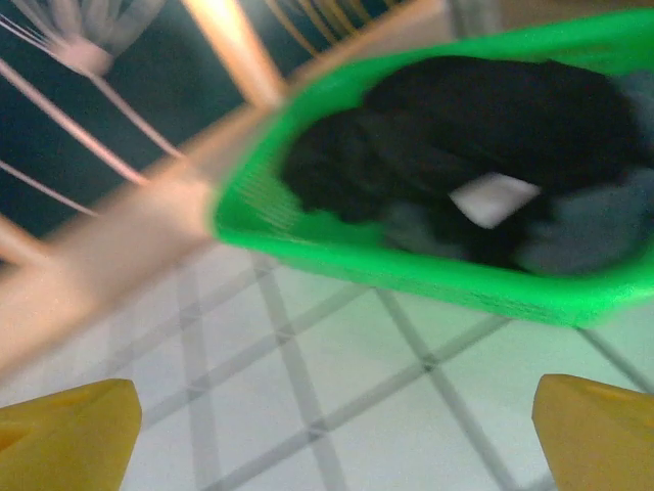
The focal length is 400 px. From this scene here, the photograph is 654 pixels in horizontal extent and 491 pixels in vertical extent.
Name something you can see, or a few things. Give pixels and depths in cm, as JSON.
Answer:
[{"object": "green basket", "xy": [409, 271], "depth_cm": 24.1}, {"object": "pale tag", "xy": [495, 201], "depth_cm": 28.3}]

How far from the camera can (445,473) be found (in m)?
0.253

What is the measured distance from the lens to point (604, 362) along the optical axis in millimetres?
252

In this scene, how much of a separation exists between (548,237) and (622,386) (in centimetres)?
9.8

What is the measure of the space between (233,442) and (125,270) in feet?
1.013

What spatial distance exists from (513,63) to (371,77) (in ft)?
0.573

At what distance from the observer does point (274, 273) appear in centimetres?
44.1

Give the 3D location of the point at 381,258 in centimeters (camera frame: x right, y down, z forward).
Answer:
(3.4, 0.5, 25.3)

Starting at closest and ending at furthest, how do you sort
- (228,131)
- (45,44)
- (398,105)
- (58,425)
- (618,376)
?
(58,425) → (618,376) → (398,105) → (45,44) → (228,131)

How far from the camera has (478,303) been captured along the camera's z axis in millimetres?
295

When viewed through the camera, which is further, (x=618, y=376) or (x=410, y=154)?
(x=410, y=154)

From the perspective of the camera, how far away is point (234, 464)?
320mm

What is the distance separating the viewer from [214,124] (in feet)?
1.540

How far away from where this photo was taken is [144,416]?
15.47 inches

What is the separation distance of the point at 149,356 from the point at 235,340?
0.117 m

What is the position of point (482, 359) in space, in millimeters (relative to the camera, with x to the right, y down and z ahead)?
(111, 78, 286)

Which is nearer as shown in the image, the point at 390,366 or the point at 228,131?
the point at 390,366

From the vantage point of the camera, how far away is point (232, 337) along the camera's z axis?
1.343ft
